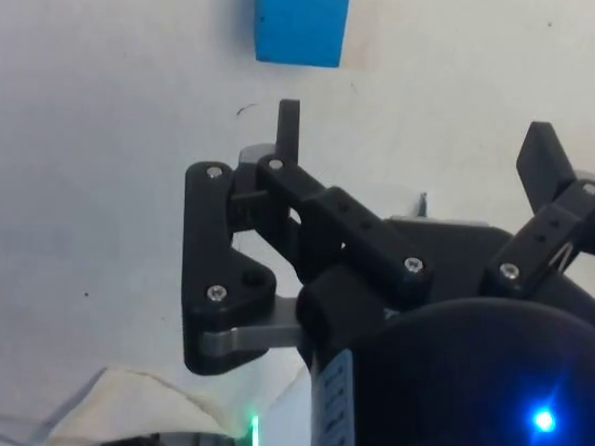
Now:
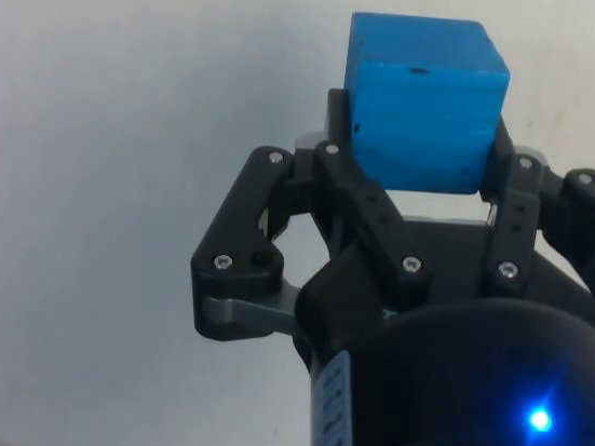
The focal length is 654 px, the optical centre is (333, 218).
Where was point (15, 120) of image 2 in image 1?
out of view
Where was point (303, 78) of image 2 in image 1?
out of view
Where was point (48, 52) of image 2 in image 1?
out of view
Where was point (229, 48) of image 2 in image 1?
out of view
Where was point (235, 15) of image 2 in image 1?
out of view
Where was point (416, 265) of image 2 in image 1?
moved
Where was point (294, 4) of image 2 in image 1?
out of view
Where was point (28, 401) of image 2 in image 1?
out of view
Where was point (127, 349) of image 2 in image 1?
[87, 151]
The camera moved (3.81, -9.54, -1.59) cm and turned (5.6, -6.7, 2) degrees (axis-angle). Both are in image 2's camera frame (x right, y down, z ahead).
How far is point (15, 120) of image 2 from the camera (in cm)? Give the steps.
Match in image 1: out of view, so can't triangulate
Depth by eye ≈ 41.1 cm
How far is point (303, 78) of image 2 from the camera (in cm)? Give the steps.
Match in image 1: out of view, so can't triangulate
Depth by eye ≈ 40.1 cm
